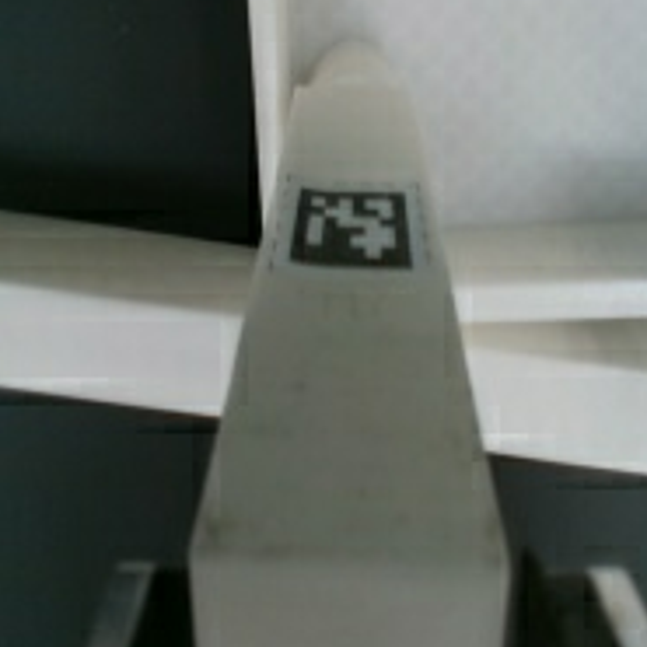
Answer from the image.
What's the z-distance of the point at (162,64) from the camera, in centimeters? Approximately 17.7 centimeters
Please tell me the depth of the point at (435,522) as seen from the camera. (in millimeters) Approximately 63 millimeters
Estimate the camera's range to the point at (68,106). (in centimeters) Approximately 18.2 centimeters
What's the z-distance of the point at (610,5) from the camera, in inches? Approximately 6.4 inches
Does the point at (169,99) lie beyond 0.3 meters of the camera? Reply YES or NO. NO
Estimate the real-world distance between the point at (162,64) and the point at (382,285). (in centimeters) Approximately 11.3 centimeters
